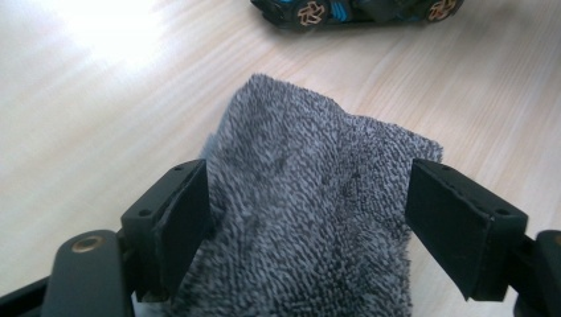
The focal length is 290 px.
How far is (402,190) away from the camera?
106 mm

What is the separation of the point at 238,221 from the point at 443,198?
61mm

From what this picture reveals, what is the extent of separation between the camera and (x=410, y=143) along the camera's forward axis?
117 millimetres

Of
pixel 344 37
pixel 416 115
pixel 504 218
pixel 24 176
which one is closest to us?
pixel 504 218

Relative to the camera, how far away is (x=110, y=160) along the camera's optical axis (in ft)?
0.467

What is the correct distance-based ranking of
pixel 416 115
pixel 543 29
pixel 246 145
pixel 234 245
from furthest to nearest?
pixel 543 29, pixel 416 115, pixel 246 145, pixel 234 245

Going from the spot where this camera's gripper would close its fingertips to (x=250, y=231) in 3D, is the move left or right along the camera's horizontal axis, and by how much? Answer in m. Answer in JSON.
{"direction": "left", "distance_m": 0.020}

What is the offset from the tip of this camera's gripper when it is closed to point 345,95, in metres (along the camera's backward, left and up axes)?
(-0.060, -0.029, 0.044)

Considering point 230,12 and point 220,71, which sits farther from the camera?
point 230,12

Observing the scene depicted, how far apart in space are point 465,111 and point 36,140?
9.43 inches

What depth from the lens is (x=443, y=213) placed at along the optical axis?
0.078 metres

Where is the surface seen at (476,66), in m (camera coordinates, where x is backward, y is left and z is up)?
(-0.192, -0.134, 0.062)

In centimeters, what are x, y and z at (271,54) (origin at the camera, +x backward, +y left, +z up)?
(-18.2, 0.5, 6.6)

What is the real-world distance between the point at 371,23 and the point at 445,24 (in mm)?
57

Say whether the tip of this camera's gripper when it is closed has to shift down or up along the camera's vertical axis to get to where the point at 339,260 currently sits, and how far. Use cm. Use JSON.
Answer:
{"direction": "down", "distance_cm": 2.4}

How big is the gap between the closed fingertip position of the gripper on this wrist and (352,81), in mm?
92

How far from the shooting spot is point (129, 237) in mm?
64

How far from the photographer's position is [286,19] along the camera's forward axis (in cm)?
17.5

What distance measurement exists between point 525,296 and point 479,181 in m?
0.109

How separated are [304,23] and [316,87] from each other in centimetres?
4.4

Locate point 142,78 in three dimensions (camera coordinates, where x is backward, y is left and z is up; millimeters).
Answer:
(-166, 80, 46)

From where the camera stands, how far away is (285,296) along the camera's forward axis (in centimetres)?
8.0

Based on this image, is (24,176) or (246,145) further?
(24,176)

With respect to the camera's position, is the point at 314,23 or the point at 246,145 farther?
the point at 314,23

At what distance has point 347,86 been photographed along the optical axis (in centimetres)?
17.5

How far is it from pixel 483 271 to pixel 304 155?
0.061m

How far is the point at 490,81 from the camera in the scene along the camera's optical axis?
187 millimetres
